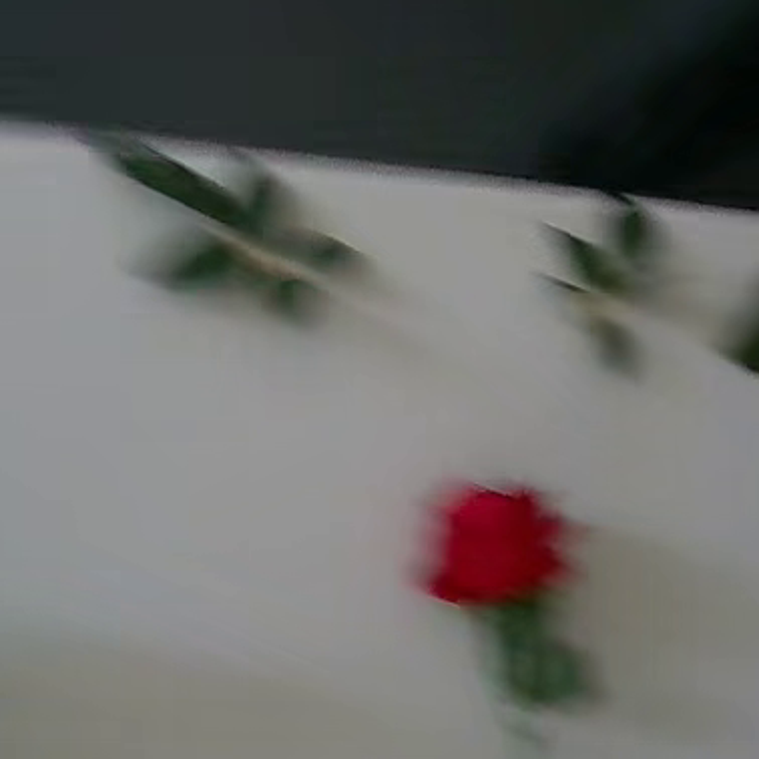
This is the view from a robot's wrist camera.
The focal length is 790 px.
Q: What's the grasp width for the red flower? Answer in a sentence.
A: To grasp the red flower, the gripper must open about 70 mm.
Q: Tell me the distance from the viewpoint to the red flower. Answer in a sentence.
A: The distance between the camera and the red flower comes out to 420 mm.
